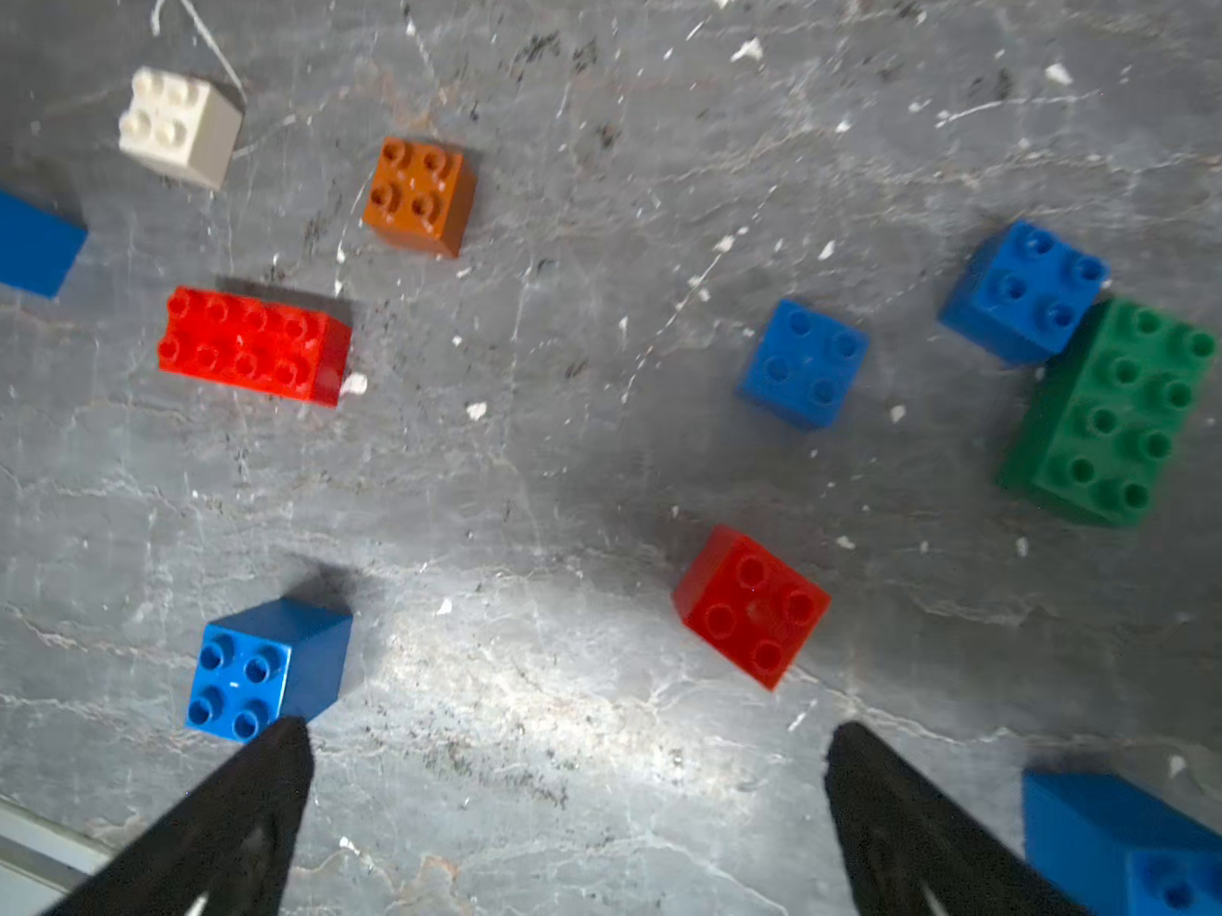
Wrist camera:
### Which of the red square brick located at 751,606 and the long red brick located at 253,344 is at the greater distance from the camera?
long red brick

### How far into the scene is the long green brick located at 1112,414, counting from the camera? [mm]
165

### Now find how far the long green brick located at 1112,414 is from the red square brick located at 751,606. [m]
0.127

